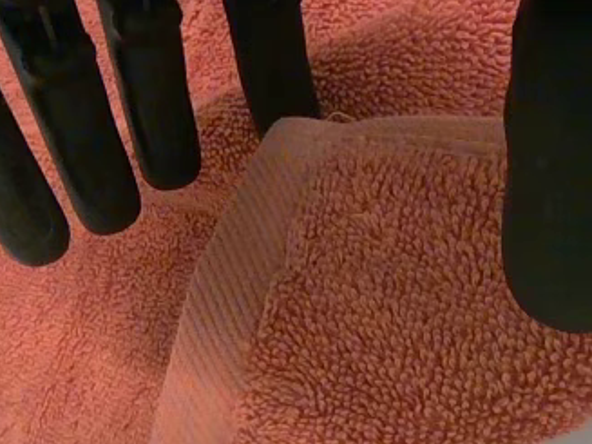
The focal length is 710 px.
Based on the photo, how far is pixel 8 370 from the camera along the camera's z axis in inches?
9.23

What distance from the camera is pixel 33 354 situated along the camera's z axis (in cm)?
23.1

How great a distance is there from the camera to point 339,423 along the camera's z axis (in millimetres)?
154

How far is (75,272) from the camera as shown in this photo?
0.768 feet

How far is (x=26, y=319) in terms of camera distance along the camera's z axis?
0.239 m

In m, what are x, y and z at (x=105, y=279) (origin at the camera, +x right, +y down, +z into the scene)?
(-0.061, 0.019, 0.225)

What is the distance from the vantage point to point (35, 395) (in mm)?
223

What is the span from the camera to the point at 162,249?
0.709 feet

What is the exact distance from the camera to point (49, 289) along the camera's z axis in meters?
0.238

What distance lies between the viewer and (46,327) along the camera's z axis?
23.3cm
